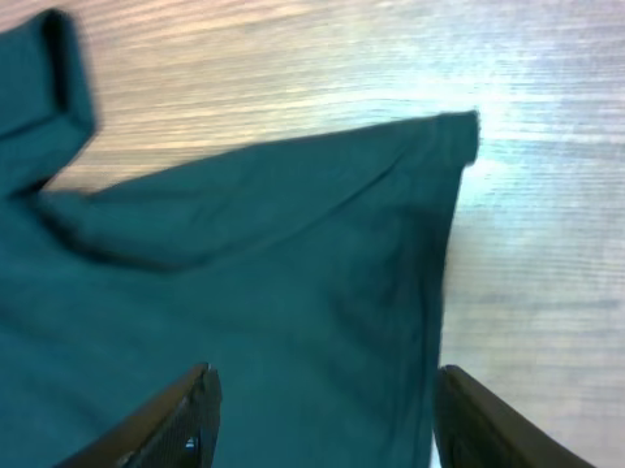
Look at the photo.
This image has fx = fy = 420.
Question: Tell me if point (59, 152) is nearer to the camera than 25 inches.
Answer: yes

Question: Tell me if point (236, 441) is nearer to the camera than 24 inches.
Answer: yes

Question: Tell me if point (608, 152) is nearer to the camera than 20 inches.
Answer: yes

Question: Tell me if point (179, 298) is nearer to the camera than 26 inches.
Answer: yes

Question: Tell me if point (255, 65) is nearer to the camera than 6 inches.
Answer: no

